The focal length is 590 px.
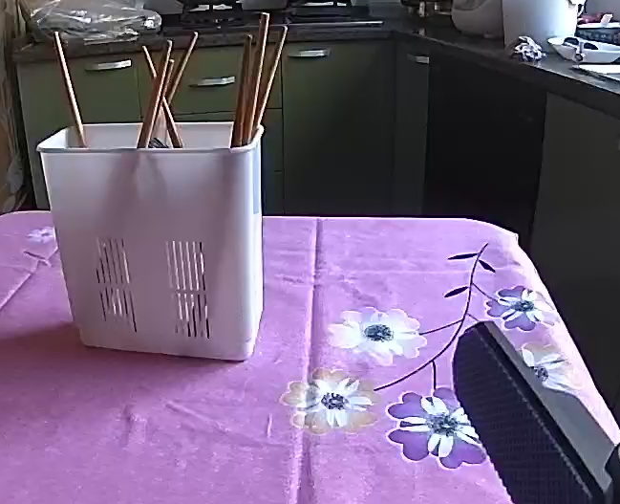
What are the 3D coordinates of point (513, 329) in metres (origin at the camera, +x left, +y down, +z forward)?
(-0.162, 0.064, 0.445)

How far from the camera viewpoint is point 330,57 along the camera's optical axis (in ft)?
6.182

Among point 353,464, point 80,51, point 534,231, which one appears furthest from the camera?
point 80,51

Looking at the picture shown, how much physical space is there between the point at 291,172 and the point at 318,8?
0.637 meters

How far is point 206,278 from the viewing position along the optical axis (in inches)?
15.00

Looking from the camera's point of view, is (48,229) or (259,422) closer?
(259,422)

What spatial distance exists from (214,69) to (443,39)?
0.741 metres

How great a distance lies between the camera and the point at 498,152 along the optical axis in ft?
4.473

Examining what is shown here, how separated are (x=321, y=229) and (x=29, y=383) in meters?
0.338

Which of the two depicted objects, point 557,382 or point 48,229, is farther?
point 48,229

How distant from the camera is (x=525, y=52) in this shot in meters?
1.201

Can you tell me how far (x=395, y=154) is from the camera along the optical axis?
2.054m

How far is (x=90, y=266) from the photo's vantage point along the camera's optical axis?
0.385m

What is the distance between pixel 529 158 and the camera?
1226 mm

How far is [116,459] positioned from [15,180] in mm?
1692

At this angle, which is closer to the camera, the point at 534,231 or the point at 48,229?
the point at 48,229

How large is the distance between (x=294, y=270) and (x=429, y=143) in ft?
4.349

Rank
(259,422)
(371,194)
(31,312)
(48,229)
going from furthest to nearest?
(371,194)
(48,229)
(31,312)
(259,422)

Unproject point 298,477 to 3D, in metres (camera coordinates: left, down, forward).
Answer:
(0.003, 0.128, 0.318)

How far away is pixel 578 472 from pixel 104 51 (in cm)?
190.7

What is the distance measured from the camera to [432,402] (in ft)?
1.232

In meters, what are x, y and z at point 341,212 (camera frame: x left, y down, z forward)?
(-0.116, -0.141, 2.155)

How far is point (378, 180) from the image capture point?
6.982 feet
